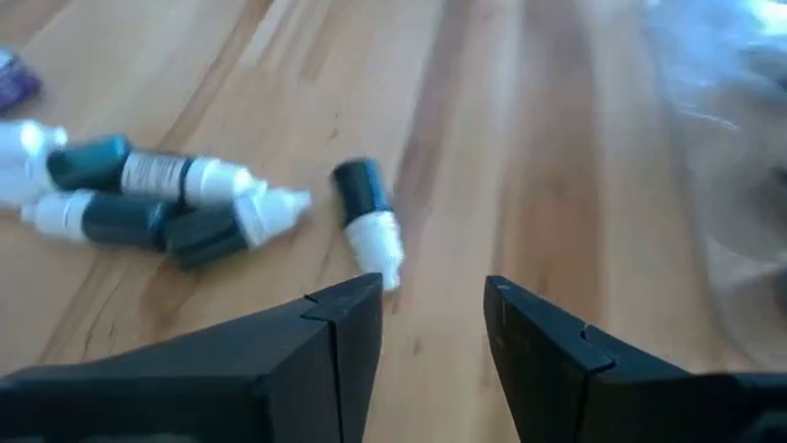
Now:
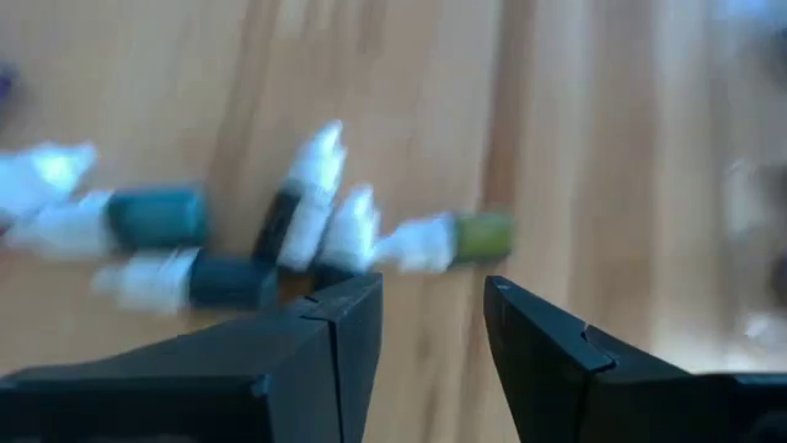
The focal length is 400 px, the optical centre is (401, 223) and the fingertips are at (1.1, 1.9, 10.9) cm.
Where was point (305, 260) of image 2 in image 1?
[201, 196]
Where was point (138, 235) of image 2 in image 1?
[69, 174]
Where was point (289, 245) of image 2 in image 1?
[190, 181]
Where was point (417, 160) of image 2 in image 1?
[337, 146]
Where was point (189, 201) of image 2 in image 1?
[119, 141]
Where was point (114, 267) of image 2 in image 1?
[34, 201]
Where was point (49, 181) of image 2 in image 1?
[28, 148]
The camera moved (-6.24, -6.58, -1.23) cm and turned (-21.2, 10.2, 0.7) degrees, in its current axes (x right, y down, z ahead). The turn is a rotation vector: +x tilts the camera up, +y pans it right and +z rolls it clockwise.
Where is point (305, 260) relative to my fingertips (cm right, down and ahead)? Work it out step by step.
In image 1: (201, 196)
Lens distortion: small
Without the rotation = (201, 196) rotated by (21.2, -10.2, -0.7) degrees = (71, 25)
Shift in y = 25 - 260 = -235 px
Pixels from centre = 25 - 223 = -198 px
Depth = (focal length * move down - pixels from centre * move ahead) / shift = (400 * (-6.58) - (-198) * (-1.23)) / (-235) = (-2632 - 243.54) / (-235) = -2875.54 / (-235) = 12.2 cm
Right of the camera = (x - centre x) * depth / focal length = (305 - 401) * 12.2 / 400 = -2.9 cm
Down from the camera = (y - centre y) * depth / focal length = (260 - 223) * 12.2 / 400 = 1.1 cm
Offset = (right, down, depth) - fingertips = (-2.9, 1.1, 12.2) - (1.1, 1.9, 10.9) = (-4.0, -0.8, 1.3) cm
Is that point where the fingertips would close? maybe
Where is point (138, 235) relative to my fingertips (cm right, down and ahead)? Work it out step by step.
In image 1: (69, 174)
Lens distortion: small
Without the rotation = (69, 174) rotated by (21.2, -10.2, -0.7) degrees = (-141, -16)
Shift in x = -141 - 138 = -279 px
Pixels from centre = -141 - 401 = -542 px
Depth = (focal length * move right - pixels from centre * move ahead) / shift = (400 * (-6.24) - (-542) * (-1.23)) / (-279) = (-2496 - 666.66) / (-279) = -3162.66 / (-279) = 11.3 cm
Right of the camera = (x - centre x) * depth / focal length = (138 - 401) * 11.3 / 400 = -7.4 cm
Down from the camera = (y - centre y) * depth / focal length = (235 - 223) * 11.3 / 400 = 0.3 cm
Offset = (right, down, depth) - fingertips = (-7.4, 0.3, 11.3) - (1.1, 1.9, 10.9) = (-8.5, -1.6, 0.4) cm
Is that point where the fingertips would close? no
